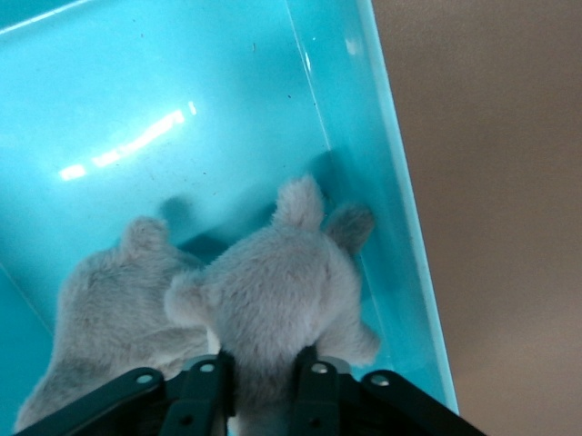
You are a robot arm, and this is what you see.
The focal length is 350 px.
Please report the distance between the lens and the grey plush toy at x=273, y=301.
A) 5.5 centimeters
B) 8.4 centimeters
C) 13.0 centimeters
C

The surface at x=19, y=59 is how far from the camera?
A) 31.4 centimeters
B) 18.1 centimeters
B

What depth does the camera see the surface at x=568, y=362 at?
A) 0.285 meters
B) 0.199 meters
A

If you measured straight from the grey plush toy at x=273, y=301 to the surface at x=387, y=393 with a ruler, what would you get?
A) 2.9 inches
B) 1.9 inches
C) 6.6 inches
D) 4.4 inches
B

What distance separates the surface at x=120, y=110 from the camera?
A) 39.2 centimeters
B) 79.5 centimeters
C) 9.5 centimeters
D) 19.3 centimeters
D

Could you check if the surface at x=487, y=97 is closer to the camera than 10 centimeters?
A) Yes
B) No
B

